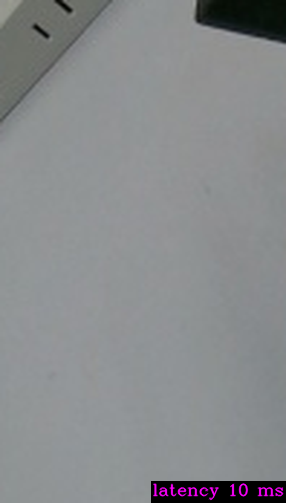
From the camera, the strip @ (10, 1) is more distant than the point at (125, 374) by 63 millimeters.
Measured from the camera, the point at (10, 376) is 224 millimeters away.
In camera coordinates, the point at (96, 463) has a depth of 184 millimeters.
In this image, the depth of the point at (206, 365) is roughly 168 millimeters.
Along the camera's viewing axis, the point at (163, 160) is 204 millimeters out.
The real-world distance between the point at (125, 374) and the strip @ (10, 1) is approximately 143 millimeters.
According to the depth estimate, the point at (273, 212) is 169 millimeters from the camera.
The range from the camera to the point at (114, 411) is 185 millimeters.
